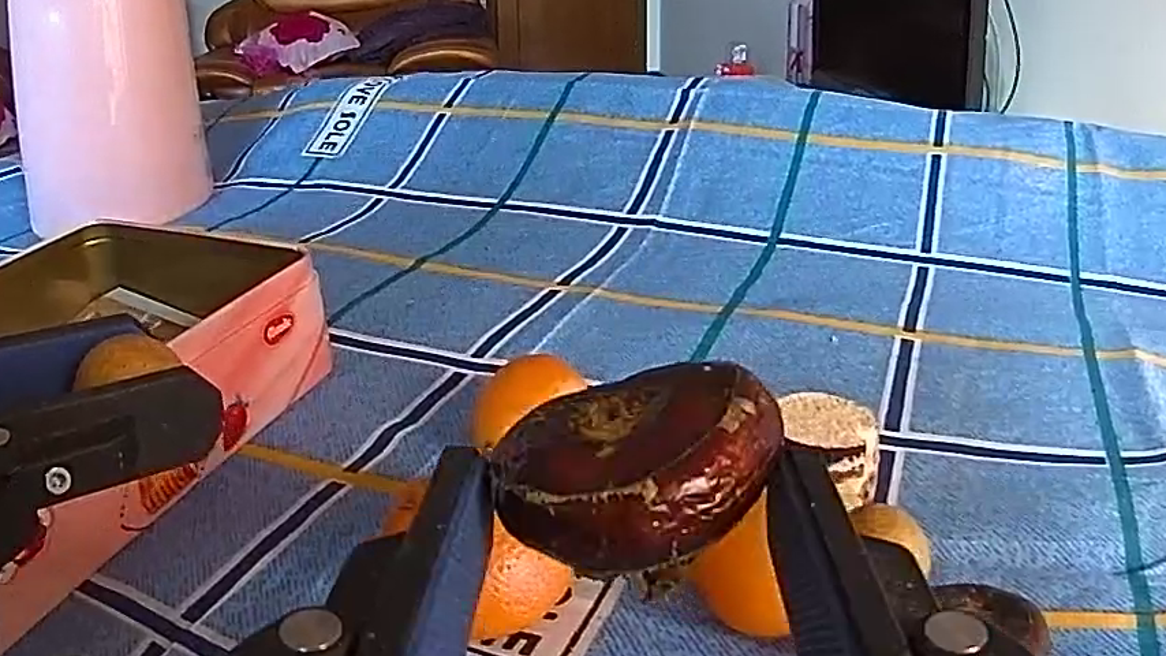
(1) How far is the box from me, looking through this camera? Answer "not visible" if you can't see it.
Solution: The box has a depth from the camera of 10.3 inches.
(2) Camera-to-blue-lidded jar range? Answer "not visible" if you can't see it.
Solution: not visible
